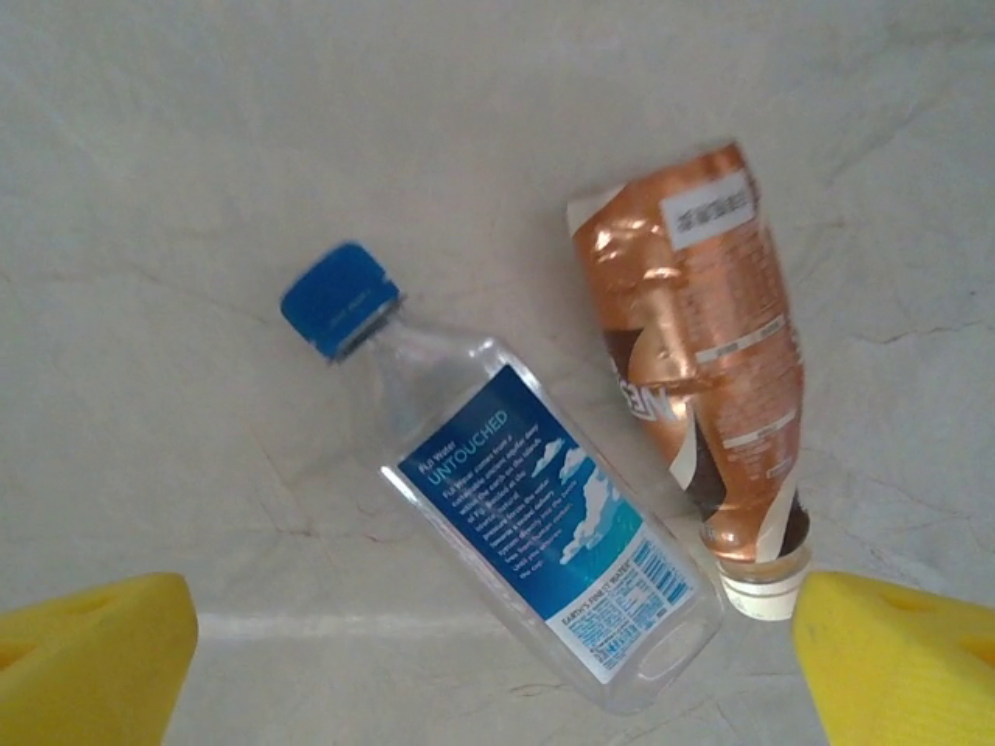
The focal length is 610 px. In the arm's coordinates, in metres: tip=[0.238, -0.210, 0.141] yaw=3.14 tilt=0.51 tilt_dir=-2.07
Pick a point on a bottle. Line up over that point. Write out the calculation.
Bottle: pixel (513, 493)
Going straight down, the gripper lands at: (425, 507)
Gap right in the picture ≈ 0.023 m
Gap up in the picture ≈ 0.003 m
Picture right, in the arm's axes = (cos(yaw), sin(yaw)) = (cos(3.14), sin(3.14)) = (-1.000, 0.002)
Picture up, in the arm's axes = (-sin(yaw), cos(yaw)) = (-0.002, -1.000)
Move = gap right · picture right + gap up · picture up = 0.023 · (-1.000, 0.002) + 0.003 · (-0.002, -1.000) = (-0.023, -0.003) m
New position = tip + move = (0.238, -0.210) + (-0.023, -0.003) = (0.215, -0.213) m
Length of the move = √((-0.023)² + (-0.003)²) = 0.023 m
Lined up to begin with (within 0.02 m)? 0.023 ≥ 0.02, so no
